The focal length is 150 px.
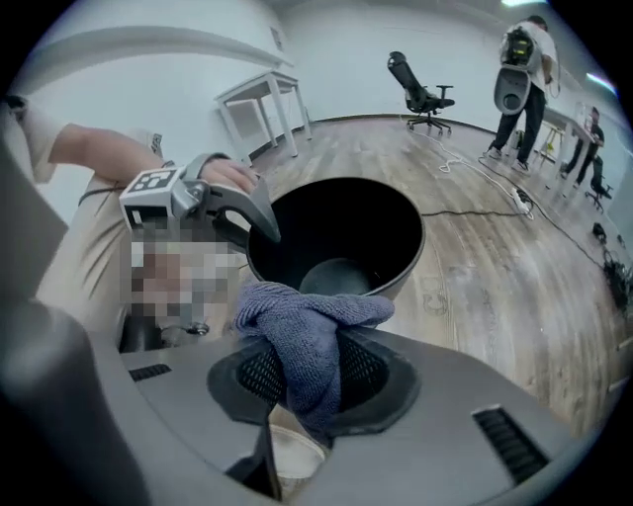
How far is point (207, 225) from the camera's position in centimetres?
17.9

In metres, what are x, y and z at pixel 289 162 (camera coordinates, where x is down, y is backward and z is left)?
(-0.758, -1.171, 0.215)

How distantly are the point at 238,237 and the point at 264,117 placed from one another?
2234mm

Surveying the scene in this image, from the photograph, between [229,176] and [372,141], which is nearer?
[229,176]

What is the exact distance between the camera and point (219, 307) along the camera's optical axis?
415mm

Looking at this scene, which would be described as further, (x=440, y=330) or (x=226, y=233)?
(x=440, y=330)

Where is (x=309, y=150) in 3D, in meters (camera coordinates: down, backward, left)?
(-0.985, -1.315, 0.051)

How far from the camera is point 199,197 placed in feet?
0.445

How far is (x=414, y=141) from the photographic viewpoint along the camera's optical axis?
3.669 ft

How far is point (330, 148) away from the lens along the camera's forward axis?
4.020ft

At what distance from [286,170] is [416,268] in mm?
1067

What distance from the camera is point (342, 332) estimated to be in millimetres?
88

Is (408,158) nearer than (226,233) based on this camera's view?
No

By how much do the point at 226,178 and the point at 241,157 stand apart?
1558mm

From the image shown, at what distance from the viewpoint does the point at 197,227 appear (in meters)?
0.176

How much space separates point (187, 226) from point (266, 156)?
1722 millimetres

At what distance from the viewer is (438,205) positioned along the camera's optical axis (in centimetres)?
50.7
